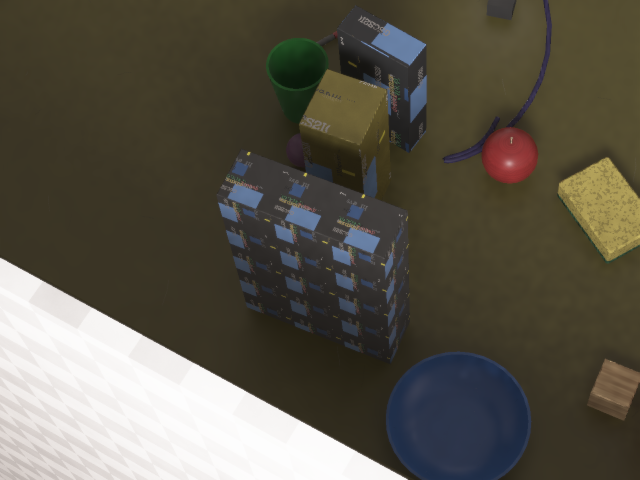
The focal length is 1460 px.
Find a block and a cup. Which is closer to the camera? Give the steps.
Block: at (614, 389), depth ≈ 150.9 cm
Cup: at (296, 72), depth ≈ 170.9 cm
Comparison: 150.9 < 170.9
Closer: block
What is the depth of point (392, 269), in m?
1.393
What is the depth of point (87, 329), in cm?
110.8
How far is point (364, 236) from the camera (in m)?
1.348
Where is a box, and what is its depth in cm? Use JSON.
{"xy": [388, 69], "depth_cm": 155.7}
